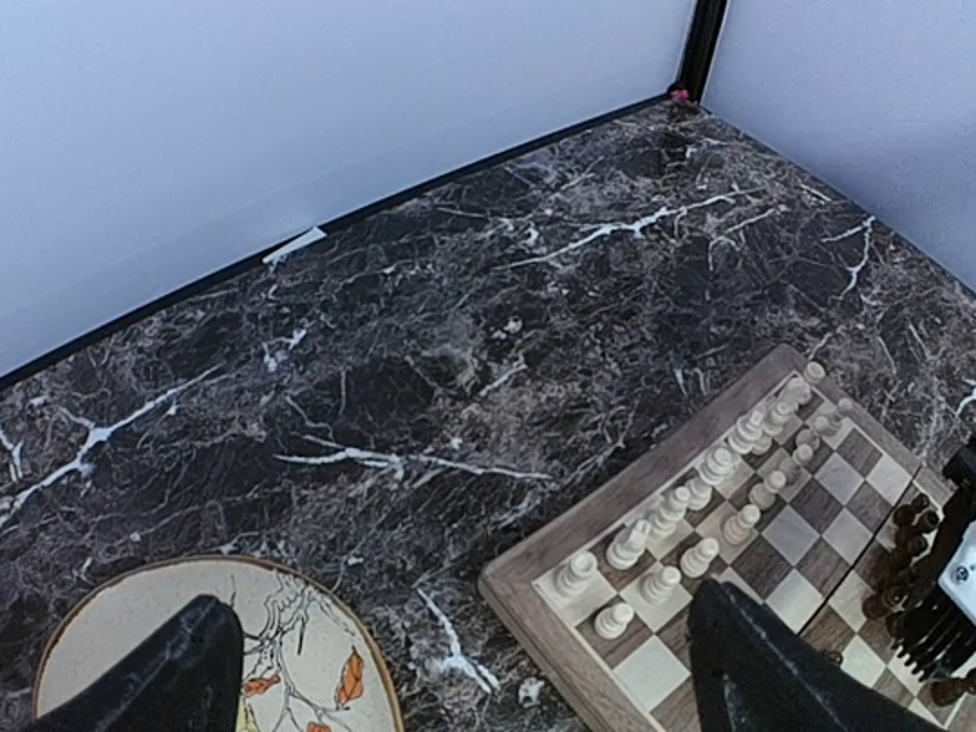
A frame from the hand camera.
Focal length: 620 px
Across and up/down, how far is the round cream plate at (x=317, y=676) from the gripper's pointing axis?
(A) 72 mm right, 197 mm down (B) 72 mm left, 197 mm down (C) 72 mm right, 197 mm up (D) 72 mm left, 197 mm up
B

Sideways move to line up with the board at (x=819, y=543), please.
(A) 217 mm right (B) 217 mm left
A

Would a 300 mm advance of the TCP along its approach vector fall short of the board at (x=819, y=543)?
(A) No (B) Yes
A

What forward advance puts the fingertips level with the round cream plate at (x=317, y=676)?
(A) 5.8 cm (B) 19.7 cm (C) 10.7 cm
C

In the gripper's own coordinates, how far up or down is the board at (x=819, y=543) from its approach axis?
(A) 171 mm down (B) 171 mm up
A

